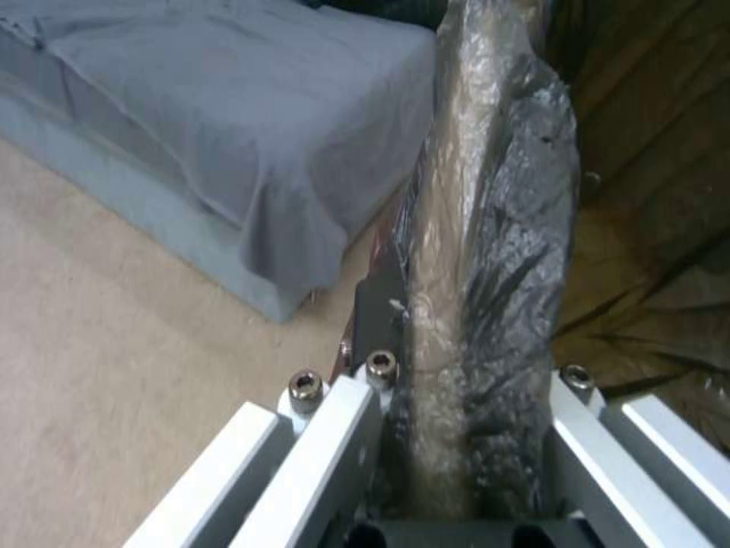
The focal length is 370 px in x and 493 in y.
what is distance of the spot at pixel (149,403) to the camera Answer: Estimated at 0.588 meters.
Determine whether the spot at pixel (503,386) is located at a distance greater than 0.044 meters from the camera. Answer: yes
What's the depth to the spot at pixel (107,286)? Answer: 0.732 meters from the camera.
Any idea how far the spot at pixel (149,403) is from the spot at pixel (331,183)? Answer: Roughly 0.388 meters.
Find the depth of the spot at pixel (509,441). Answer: 0.083 meters.
